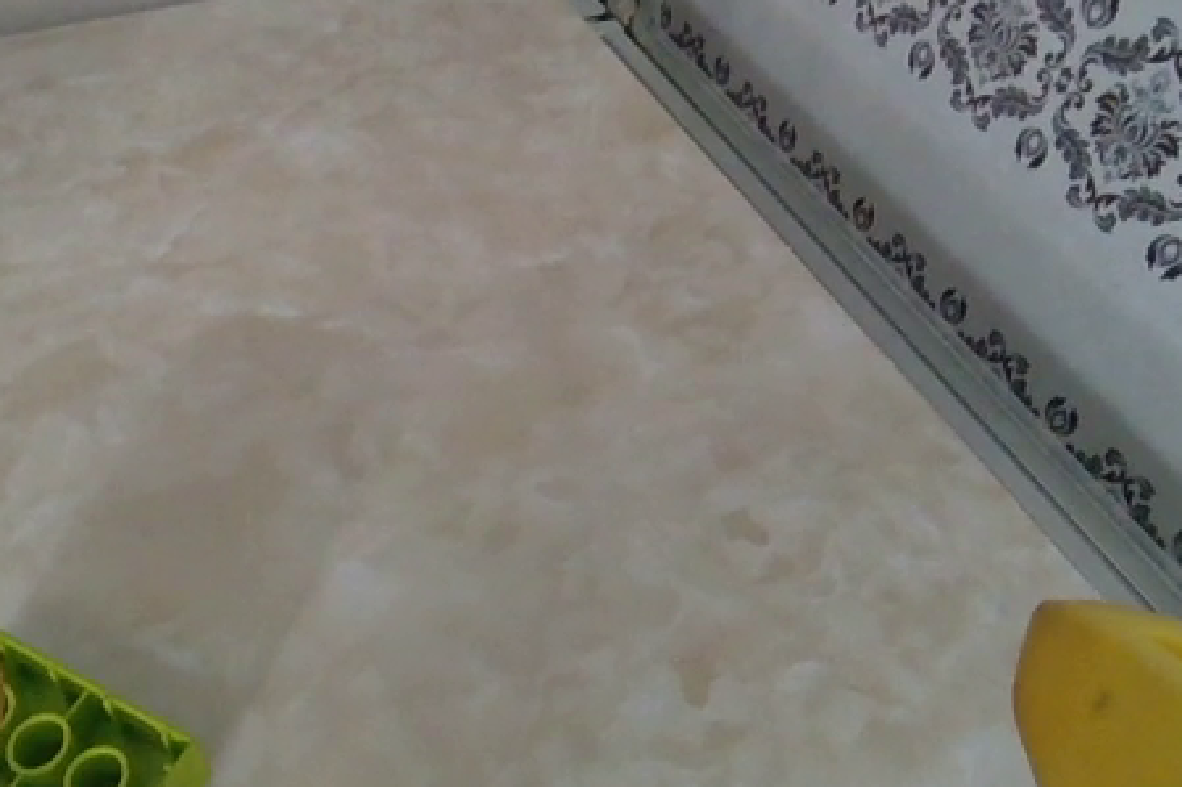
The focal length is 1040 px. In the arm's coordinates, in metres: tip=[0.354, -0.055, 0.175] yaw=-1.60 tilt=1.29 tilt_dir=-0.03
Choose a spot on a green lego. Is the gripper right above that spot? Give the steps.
Green lego: at (93, 780)
Where the gripper would land: below the image
Error right in the image ≈ -0.089 m
Error up in the image ≈ 0.046 m
Image right, in the arm's axes = (cos(yaw), sin(yaw)) = (cos(-1.60), sin(-1.60)) = (-0.029, -1.000)
Image up, in the arm's axes = (-sin(yaw), cos(yaw)) = (1.000, -0.029)
Move = error right × image right + error up × image up = -0.089 × (-0.029, -1.000) + 0.046 × (1.000, -0.029) = (0.049, 0.088) m
New position = tip + move = (0.354, -0.055) + (0.049, 0.088) = (0.403, 0.033) m
Length of the move = √(0.049² + 0.088²) = 0.101 m
Lined up (within 0.02 m)? 0.101 ≥ 0.02, so no
